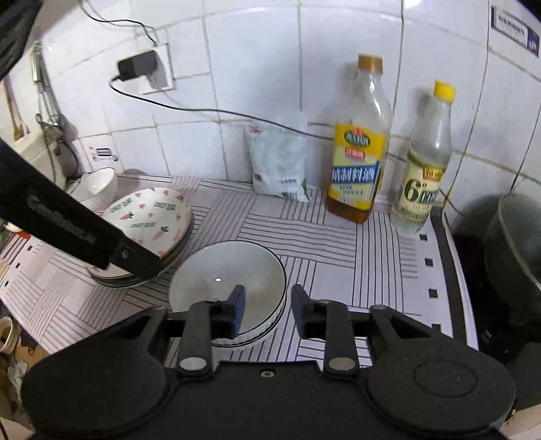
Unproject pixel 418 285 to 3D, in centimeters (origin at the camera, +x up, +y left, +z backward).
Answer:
(-7.4, -21.8, -30.8)

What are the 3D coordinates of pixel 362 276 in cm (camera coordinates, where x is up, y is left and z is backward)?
(-5.9, -13.4, -32.9)

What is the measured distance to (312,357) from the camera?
0.256 metres

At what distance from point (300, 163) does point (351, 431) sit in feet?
1.305

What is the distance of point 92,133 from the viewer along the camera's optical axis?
0.507 metres

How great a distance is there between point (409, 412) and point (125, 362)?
0.068 m

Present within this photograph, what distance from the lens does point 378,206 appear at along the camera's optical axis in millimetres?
433

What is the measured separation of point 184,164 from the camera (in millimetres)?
520

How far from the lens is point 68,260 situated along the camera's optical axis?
14.75 inches

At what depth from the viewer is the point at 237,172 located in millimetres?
502

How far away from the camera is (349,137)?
31.6 centimetres

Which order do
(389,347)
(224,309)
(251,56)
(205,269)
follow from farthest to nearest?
(251,56), (205,269), (224,309), (389,347)

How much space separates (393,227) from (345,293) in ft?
0.542

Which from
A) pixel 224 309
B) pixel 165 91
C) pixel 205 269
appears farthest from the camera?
pixel 165 91

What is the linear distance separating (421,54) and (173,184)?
1.730 ft

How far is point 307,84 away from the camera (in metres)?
0.342

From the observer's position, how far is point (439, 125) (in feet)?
0.851

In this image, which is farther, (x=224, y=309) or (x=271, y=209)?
(x=271, y=209)

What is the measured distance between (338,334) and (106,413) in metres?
0.067

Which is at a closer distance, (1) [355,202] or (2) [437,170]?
(2) [437,170]

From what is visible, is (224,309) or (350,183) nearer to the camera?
(224,309)

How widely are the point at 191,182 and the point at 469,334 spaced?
0.568m

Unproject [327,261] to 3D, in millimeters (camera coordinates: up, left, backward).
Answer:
(-39, -87, -352)
